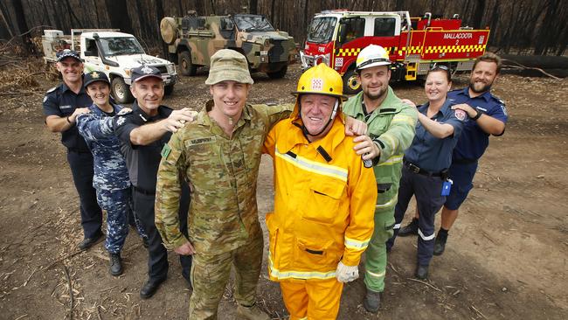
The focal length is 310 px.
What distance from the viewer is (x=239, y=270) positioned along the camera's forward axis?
2531mm

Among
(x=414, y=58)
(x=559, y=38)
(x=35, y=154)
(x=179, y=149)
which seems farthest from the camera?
(x=559, y=38)

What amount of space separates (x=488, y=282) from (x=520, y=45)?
2493cm

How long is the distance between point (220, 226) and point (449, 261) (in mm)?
2699

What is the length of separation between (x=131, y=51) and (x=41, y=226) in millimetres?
7553

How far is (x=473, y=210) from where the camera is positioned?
4332 mm

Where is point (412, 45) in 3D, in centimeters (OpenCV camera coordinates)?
(440, -392, 1069)

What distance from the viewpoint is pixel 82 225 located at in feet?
12.1

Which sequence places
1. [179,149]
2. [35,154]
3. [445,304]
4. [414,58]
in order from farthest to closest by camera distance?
[414,58]
[35,154]
[445,304]
[179,149]

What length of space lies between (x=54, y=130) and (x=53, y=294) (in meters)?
1.60

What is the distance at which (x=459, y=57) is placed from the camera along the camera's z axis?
11516mm

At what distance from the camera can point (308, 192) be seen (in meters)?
1.92

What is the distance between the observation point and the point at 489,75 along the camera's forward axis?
305 cm

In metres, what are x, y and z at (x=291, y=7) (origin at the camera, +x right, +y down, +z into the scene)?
(0.53, -10.97, 22.36)

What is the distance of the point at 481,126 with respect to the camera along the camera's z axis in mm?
2943

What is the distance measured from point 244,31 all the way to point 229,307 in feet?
35.1

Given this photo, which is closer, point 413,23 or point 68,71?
point 68,71

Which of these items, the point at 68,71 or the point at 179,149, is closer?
the point at 179,149

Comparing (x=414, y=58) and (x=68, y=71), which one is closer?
(x=68, y=71)

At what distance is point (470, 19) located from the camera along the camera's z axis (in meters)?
22.3

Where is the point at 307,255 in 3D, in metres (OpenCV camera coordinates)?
(0.16, 0.64, 2.09)

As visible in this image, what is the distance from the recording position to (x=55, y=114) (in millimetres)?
3203

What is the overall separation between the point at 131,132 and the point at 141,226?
4.96 ft
